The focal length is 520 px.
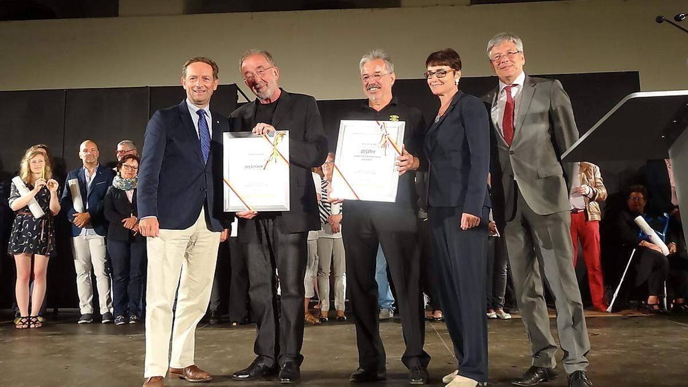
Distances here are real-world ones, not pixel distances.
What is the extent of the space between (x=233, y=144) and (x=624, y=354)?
2.62 metres

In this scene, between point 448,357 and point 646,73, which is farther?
point 646,73

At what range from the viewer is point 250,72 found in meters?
2.59

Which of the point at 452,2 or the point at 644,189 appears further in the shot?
the point at 452,2

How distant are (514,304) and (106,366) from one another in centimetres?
426

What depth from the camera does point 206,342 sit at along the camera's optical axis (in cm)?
380

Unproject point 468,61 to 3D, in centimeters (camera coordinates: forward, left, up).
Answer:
(725, -175, 185)

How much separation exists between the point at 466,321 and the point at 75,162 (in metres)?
5.45

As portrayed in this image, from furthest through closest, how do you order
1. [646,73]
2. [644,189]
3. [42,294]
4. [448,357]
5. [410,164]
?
1. [646,73]
2. [644,189]
3. [42,294]
4. [448,357]
5. [410,164]

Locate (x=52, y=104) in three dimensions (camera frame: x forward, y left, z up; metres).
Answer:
(6.16, 3.48, 1.06)

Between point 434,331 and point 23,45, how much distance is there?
7.11m

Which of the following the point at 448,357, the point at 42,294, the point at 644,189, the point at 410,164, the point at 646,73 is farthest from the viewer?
the point at 646,73

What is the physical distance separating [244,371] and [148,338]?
0.50m

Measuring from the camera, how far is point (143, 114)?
20.0 feet

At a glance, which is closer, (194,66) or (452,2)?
(194,66)

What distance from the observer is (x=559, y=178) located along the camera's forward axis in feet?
8.05

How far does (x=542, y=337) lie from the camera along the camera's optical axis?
251 centimetres

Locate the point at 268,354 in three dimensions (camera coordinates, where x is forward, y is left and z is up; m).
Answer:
(2.59, 0.38, -0.81)

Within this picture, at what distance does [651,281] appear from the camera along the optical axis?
5.47 meters

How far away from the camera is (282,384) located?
2445 mm

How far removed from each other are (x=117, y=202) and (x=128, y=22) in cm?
367

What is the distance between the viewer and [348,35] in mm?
7395

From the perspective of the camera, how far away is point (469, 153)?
2.36m
